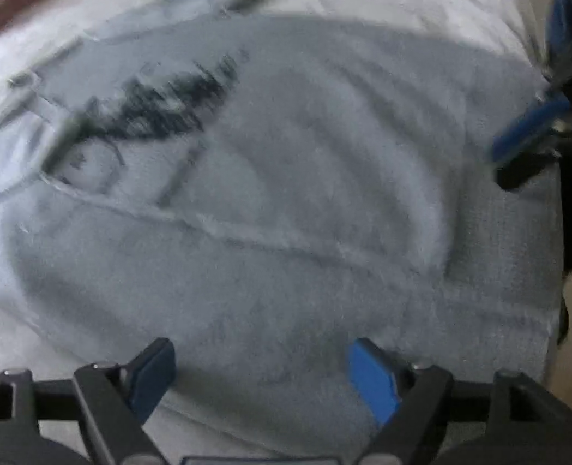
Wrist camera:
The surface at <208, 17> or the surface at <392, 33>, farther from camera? surface at <208, 17>
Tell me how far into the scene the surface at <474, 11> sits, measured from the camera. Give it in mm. 344
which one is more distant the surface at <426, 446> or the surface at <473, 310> surface at <473, 310>
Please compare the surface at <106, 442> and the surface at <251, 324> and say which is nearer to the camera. surface at <106, 442>
